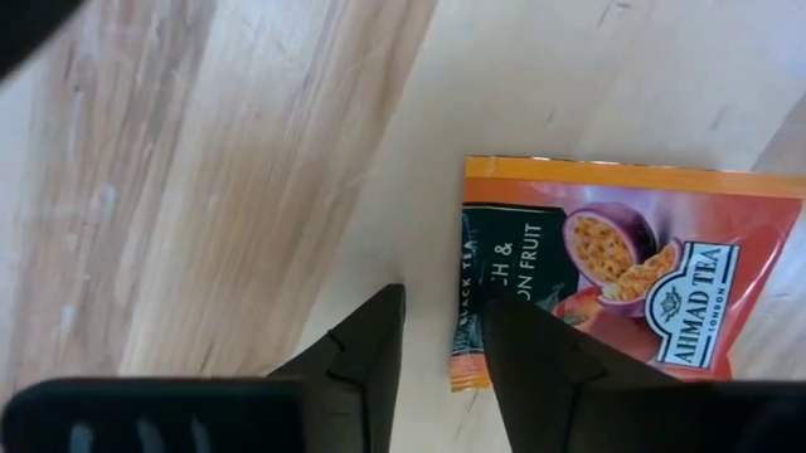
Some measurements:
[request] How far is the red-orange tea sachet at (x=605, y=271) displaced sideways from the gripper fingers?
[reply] 3.6 cm right
